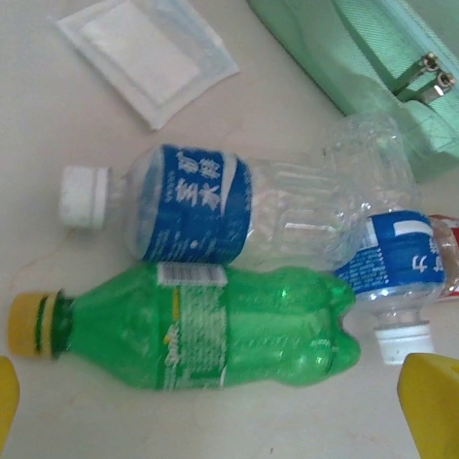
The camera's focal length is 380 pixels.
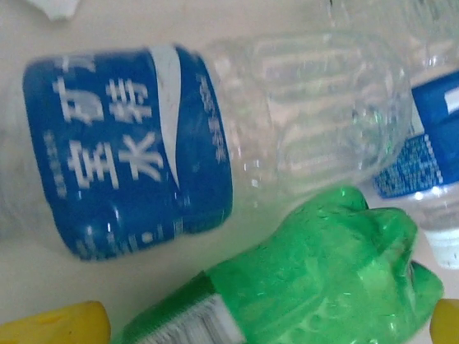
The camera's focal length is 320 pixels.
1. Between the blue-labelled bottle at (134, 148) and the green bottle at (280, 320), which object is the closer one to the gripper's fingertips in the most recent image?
green bottle
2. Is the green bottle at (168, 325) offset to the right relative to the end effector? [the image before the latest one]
No.
